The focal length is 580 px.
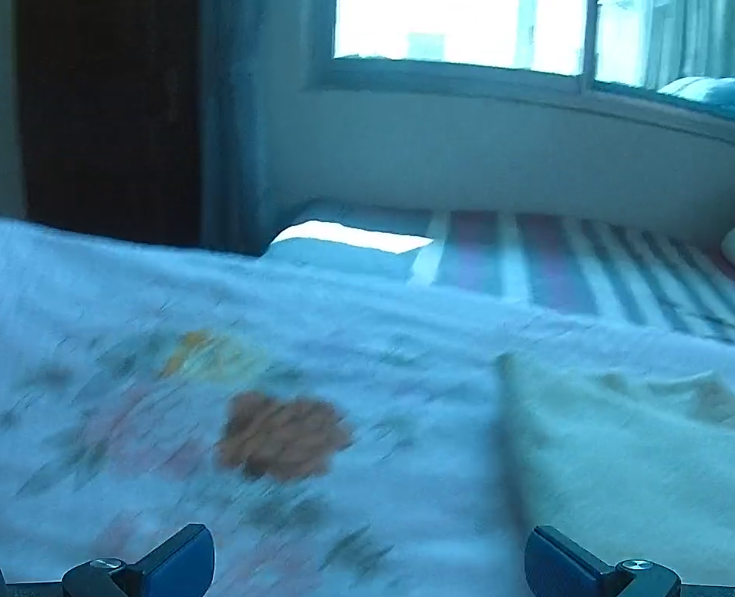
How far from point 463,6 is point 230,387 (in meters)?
1.792

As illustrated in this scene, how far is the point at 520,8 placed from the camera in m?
1.667

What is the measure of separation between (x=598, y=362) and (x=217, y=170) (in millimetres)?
1596

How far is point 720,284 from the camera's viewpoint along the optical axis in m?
1.360

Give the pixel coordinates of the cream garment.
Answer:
(719, 464)

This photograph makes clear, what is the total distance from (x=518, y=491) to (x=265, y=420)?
114mm

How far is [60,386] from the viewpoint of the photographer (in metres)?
0.265

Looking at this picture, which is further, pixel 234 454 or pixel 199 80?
pixel 199 80

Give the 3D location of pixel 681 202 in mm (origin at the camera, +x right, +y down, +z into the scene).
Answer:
(1012, -350, 1675)

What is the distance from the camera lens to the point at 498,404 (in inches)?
10.65

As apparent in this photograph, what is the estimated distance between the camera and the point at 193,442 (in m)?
0.235

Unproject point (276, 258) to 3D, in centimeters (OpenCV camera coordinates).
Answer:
(-20.5, -9.4, 130.0)

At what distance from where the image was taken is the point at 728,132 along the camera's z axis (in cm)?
158.3

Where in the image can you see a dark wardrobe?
(102, 55)

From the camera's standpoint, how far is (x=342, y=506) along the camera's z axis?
0.672 ft

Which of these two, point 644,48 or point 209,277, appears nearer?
point 209,277

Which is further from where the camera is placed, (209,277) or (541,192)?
(541,192)

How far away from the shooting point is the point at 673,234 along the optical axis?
171.9 cm

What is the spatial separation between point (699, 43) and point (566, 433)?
10.905 ft

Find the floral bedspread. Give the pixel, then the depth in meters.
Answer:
(64, 403), 0.252 meters
